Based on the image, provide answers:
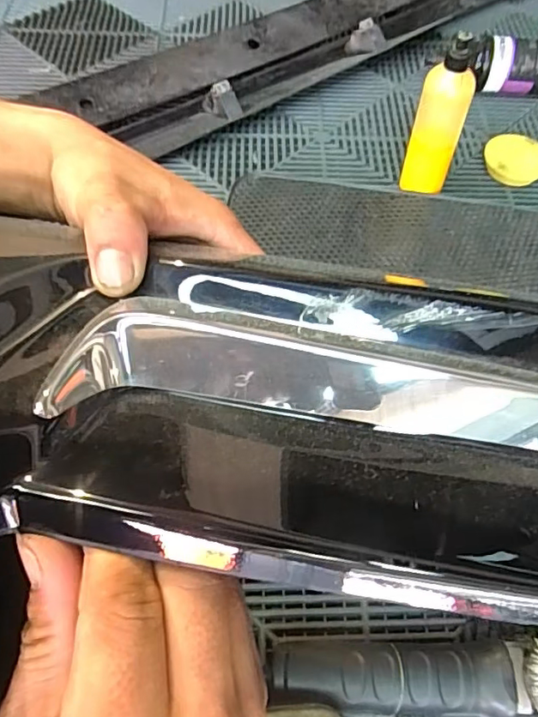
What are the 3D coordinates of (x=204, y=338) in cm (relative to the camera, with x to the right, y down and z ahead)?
(-2.2, -0.5, 19.2)

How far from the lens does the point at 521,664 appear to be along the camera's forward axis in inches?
16.36

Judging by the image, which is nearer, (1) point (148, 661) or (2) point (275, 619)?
(1) point (148, 661)

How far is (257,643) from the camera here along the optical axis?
486mm

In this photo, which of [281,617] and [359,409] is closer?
[359,409]

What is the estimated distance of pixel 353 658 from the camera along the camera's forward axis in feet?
1.399

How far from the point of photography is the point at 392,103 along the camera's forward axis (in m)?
0.959

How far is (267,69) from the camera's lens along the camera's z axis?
37.51 inches

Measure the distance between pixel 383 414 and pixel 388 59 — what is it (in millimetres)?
991

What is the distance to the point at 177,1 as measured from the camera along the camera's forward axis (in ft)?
3.767

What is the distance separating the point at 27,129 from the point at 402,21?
3.241 feet

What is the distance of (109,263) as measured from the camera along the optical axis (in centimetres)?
22.6

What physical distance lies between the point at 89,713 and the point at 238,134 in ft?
2.951

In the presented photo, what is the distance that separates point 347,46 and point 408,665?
977mm

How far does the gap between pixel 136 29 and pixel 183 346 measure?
3.531ft

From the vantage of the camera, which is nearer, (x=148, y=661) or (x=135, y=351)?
(x=148, y=661)

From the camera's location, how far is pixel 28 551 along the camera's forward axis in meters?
0.153

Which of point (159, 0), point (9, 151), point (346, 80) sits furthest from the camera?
point (159, 0)

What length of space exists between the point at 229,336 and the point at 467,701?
409 millimetres

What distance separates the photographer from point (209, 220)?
0.279 meters

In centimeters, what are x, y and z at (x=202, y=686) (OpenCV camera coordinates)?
(-1.8, 9.0, 13.8)

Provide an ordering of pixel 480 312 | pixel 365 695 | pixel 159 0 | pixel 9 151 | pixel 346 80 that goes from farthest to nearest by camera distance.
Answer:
pixel 159 0 > pixel 346 80 > pixel 365 695 > pixel 9 151 > pixel 480 312

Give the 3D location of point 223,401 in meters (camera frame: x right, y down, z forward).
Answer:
(-0.015, 0.017, 0.188)
